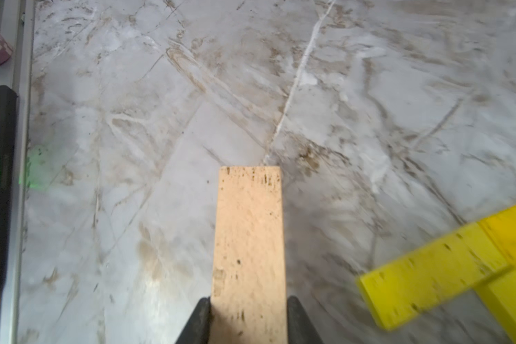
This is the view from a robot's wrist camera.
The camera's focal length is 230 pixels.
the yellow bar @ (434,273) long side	9.0 cm.
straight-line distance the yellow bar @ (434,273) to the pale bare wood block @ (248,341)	13.3 cm.
